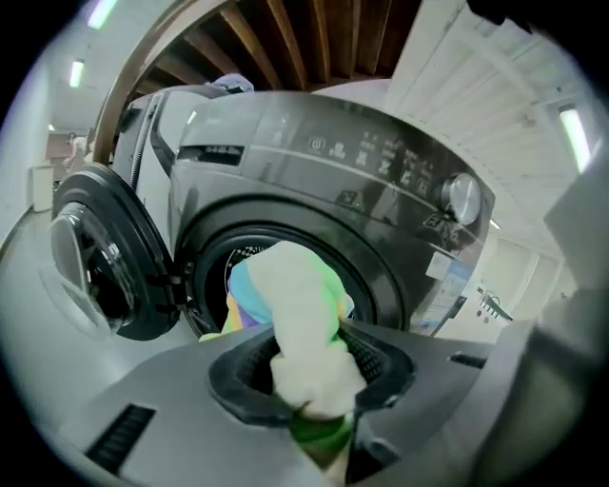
depth check: point (399, 139) beyond point (249, 222)?
a. No b. Yes
a
For point (426, 159) and point (227, 250), which is farther from the camera?
a. point (227, 250) b. point (426, 159)
a
Find the distance between point (323, 114) and the camera.
a. 215 millimetres b. 88 millimetres c. 56 millimetres d. 137 millimetres
d
Quick one: depth of point (309, 183)?
a. 254 millimetres b. 161 millimetres
b
Under 400 millimetres from the camera, point (292, 224)?
a. No b. Yes
b
